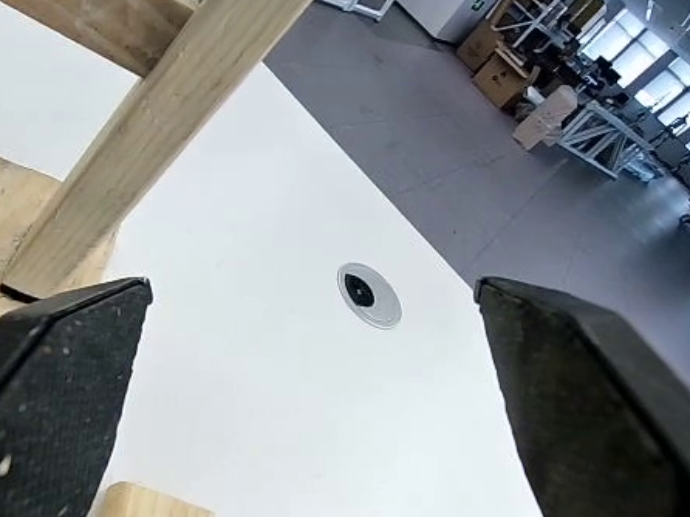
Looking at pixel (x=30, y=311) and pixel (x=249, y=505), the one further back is pixel (x=249, y=505).
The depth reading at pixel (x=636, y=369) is six centimetres.
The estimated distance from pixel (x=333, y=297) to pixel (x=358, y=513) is thirteen centimetres.
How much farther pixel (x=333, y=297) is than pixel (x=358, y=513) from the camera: nine centimetres.
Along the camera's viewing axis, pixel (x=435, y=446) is twenty-nine centimetres out.
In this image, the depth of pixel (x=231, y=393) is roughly twenty-three centimetres.
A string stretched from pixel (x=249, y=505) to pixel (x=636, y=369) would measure eighteen centimetres.
